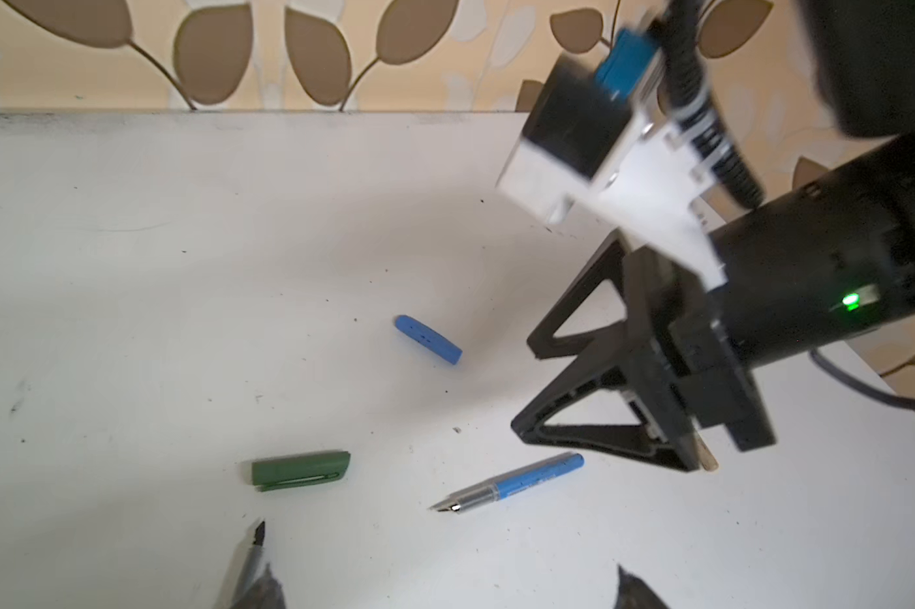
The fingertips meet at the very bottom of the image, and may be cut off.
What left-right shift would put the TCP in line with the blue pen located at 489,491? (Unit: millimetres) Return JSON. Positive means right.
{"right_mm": 29}
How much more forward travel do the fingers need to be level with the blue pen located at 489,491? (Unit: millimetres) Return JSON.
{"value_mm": 170}
